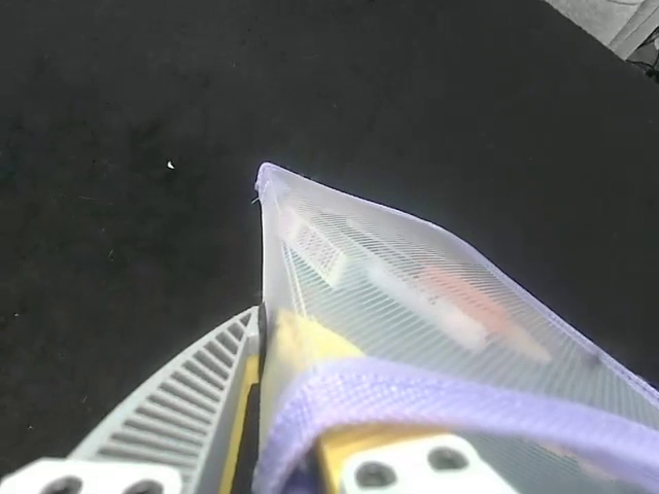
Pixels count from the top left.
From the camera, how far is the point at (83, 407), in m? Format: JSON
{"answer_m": 0.235}
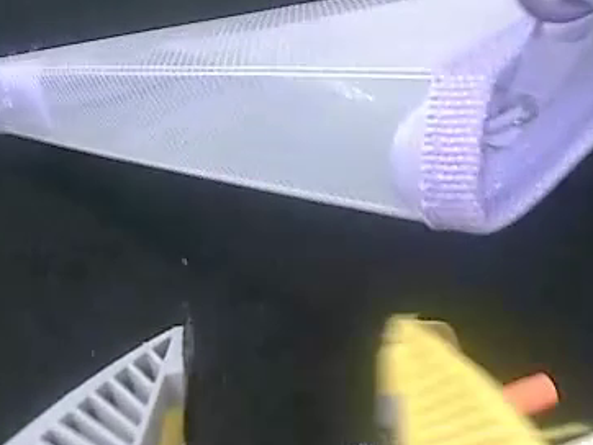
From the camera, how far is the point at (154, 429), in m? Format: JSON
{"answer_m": 0.096}
